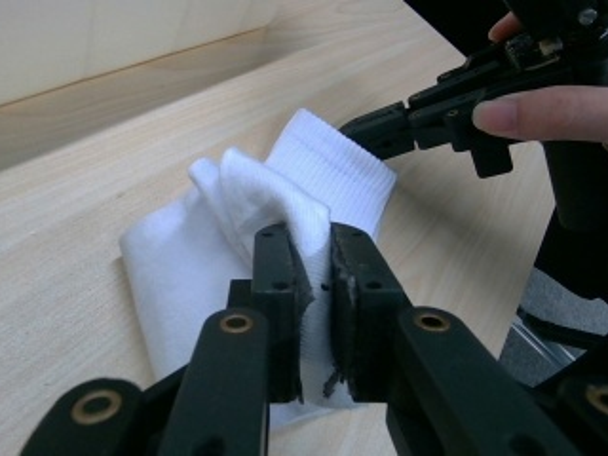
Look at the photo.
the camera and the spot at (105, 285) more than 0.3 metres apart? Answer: No
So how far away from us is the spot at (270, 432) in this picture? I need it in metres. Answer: I'd say 0.155 metres.
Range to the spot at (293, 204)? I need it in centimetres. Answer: 10.8 centimetres from the camera.
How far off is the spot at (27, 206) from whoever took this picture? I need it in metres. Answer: Roughly 0.154 metres.
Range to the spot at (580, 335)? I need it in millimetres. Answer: 1181 millimetres, roughly.
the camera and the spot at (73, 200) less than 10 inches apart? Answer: Yes
